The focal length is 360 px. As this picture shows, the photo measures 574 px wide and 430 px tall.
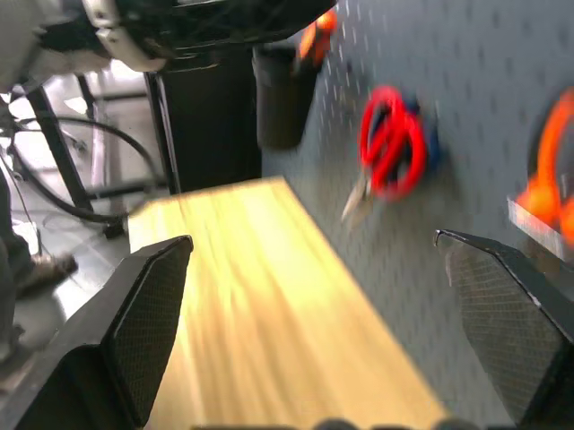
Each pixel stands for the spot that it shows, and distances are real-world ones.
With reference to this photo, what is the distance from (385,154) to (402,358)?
0.237m

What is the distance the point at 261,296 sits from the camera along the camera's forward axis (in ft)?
1.520

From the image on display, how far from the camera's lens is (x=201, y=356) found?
0.402 metres

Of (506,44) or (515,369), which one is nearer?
(515,369)

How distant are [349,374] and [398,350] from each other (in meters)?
0.065

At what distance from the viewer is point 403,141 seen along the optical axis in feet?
0.932

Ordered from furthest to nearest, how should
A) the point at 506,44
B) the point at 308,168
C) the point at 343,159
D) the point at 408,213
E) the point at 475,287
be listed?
the point at 308,168, the point at 343,159, the point at 408,213, the point at 506,44, the point at 475,287

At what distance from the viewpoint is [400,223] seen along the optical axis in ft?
1.154

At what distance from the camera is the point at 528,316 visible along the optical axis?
0.222ft

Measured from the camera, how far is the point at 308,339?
0.416 m

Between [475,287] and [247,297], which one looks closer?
[475,287]

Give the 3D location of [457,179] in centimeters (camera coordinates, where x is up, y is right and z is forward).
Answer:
(2.7, 13.1, 26.4)

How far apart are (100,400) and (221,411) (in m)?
0.338

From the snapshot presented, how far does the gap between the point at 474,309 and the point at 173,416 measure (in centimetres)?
35.9

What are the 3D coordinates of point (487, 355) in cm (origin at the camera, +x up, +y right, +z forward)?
(-3.3, 4.8, 8.2)

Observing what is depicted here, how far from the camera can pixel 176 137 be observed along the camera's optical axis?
0.774 metres

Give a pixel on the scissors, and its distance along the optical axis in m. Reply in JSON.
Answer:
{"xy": [390, 144], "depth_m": 0.288}

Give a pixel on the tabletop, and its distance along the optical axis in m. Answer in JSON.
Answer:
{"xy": [261, 296], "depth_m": 0.463}

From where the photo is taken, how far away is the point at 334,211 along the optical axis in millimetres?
502
